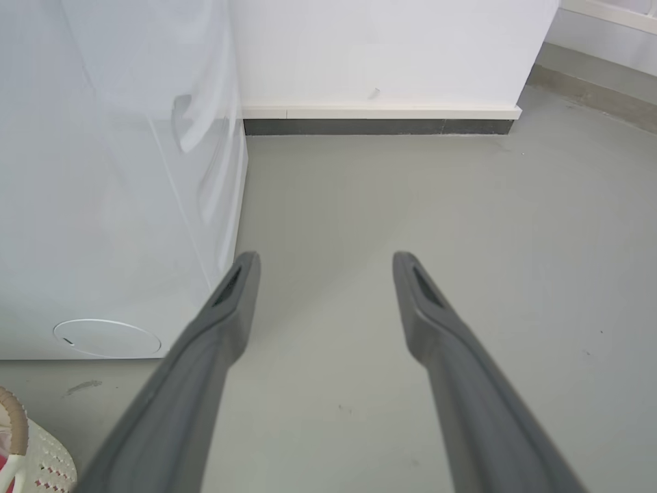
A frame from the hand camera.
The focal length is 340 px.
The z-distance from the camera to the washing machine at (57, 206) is 0.24 meters.
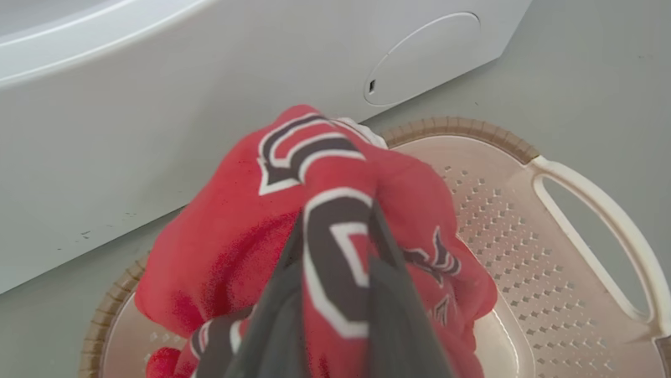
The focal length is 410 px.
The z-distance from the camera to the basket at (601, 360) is 0.28 meters.
